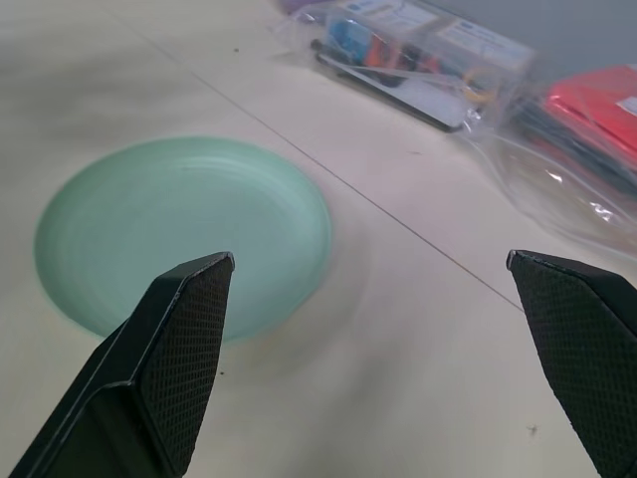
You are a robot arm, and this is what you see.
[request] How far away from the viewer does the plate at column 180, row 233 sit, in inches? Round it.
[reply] 12
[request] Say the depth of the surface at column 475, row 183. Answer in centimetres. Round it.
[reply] 40
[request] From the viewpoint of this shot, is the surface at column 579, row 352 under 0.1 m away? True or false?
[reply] True.
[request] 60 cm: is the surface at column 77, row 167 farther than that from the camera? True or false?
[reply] False.
